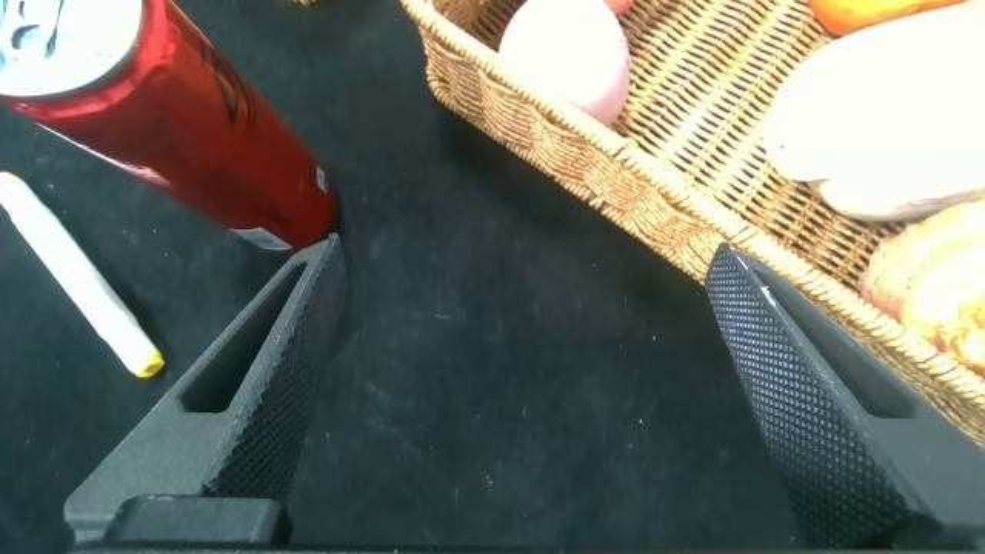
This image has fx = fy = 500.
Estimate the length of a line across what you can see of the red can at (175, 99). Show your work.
Physical size ≈ 5.1 cm
Edges: (134, 175), (209, 40)
Size in the image = √((209 - 134)² + (175 - 40)²) = 154 px
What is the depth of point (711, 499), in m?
0.224
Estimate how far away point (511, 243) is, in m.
0.260
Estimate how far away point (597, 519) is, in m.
0.227
